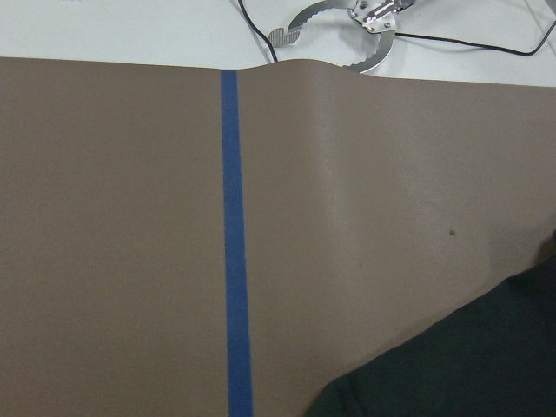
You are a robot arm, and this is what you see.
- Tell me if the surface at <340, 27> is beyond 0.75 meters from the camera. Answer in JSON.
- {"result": false}
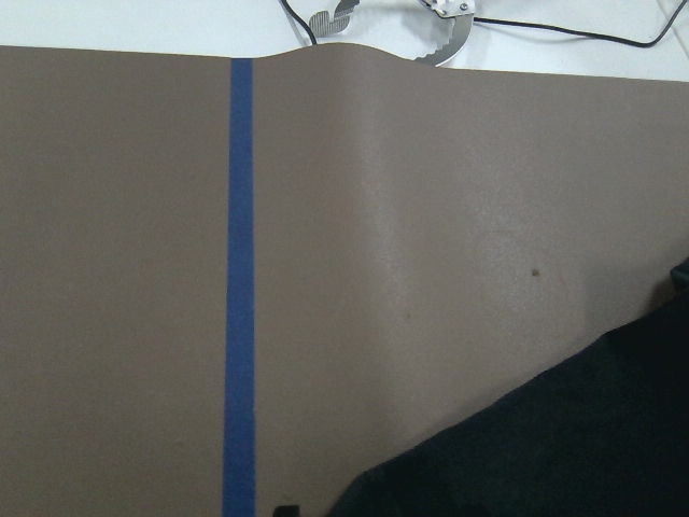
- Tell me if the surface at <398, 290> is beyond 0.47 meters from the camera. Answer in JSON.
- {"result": false}
